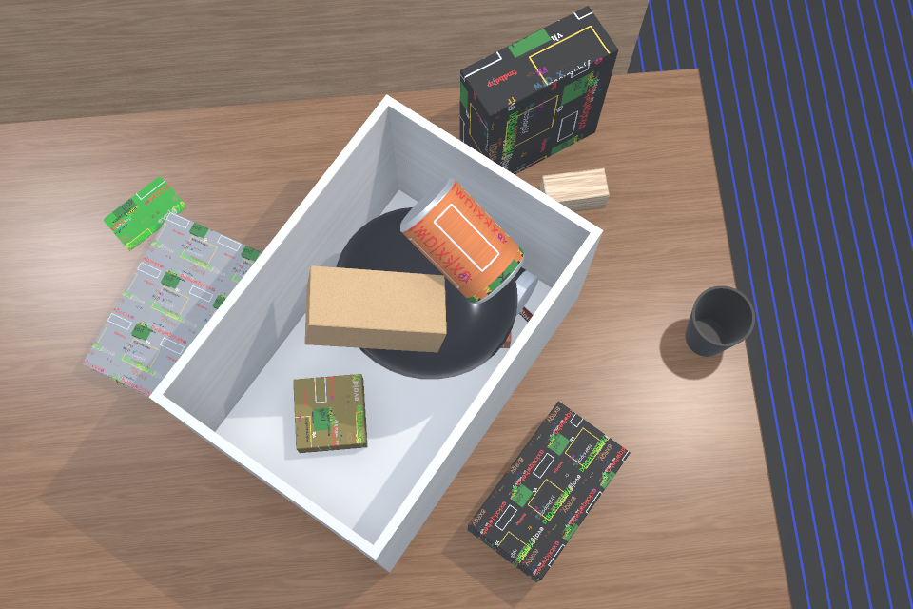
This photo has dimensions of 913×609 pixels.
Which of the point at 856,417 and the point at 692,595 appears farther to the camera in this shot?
the point at 856,417

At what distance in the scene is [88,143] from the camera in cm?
131.8

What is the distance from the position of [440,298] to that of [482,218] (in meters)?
0.090

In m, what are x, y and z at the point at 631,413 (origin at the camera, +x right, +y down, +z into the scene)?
(0.199, 0.124, 1.222)

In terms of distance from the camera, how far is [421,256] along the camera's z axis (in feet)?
3.883

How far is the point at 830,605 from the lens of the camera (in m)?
2.027

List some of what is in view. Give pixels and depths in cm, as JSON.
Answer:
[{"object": "box", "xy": [548, 491], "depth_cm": 112.8}]

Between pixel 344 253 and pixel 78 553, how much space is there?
44.3 cm

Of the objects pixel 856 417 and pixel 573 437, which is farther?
pixel 856 417

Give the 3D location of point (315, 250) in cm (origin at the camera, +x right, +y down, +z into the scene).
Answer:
(-15.1, -5.7, 115.2)

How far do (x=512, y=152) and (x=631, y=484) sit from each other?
39.9cm

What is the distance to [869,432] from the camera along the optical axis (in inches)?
83.57

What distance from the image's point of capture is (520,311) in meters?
1.244

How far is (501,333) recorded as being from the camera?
1.131 meters

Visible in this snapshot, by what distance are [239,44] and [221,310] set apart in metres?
0.749

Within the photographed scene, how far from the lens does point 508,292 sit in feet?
3.775

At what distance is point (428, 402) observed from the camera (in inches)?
48.11

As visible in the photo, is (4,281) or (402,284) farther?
(4,281)
